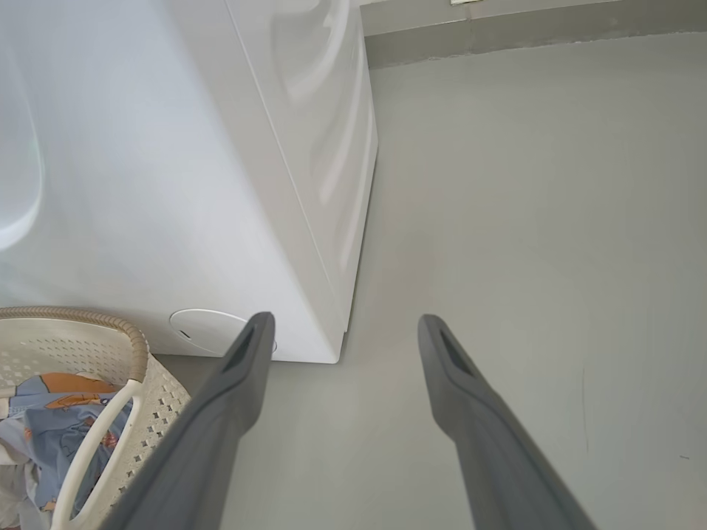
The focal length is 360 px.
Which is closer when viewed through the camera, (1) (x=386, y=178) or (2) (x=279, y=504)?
(2) (x=279, y=504)

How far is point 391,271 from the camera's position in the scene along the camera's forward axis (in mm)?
463

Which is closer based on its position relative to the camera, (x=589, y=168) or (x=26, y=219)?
(x=26, y=219)

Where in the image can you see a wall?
(564, 29)

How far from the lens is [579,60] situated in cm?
70.0

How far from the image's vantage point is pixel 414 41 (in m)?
0.771

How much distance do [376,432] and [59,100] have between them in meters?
0.339

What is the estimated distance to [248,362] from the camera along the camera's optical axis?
0.271 ft

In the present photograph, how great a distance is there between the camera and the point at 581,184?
494mm

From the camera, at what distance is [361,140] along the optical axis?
0.496 metres

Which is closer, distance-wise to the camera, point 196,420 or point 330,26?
point 196,420

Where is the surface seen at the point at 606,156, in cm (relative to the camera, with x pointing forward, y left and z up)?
(52.0, -35.1, 15.0)

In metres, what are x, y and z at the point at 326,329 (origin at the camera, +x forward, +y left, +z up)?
(0.333, 0.024, -0.059)

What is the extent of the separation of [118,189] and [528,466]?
0.236 meters

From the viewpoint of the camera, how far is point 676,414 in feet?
1.009

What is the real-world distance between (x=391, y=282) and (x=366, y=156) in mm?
194

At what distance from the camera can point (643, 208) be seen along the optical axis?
0.449 m

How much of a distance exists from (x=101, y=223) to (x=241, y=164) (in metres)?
0.122
